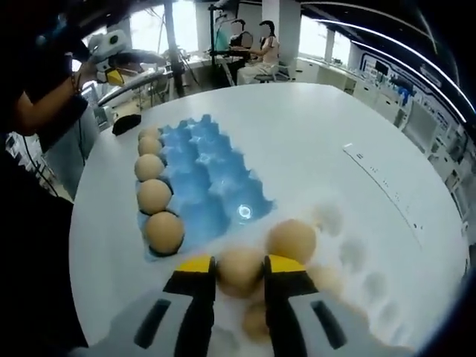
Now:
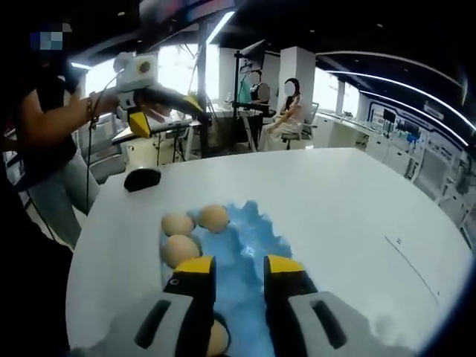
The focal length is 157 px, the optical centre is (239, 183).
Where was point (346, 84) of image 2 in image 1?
[336, 33]
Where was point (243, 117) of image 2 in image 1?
[223, 64]
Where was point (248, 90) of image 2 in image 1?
[227, 39]
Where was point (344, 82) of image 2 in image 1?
[334, 31]
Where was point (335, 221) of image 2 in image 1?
[285, 129]
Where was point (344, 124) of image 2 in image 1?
[332, 69]
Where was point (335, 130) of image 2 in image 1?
[321, 75]
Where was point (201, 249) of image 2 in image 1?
[163, 145]
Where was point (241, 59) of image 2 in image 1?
[215, 11]
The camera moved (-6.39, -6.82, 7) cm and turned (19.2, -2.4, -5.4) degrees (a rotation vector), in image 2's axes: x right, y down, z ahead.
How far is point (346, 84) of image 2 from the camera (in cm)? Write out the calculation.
In image 1: (336, 33)
Lens distortion: too large to triangulate
Depth by eye ≈ 437.3 cm
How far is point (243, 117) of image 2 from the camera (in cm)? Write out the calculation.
In image 1: (223, 64)
Lens distortion: too large to triangulate
Depth by eye ≈ 187.3 cm
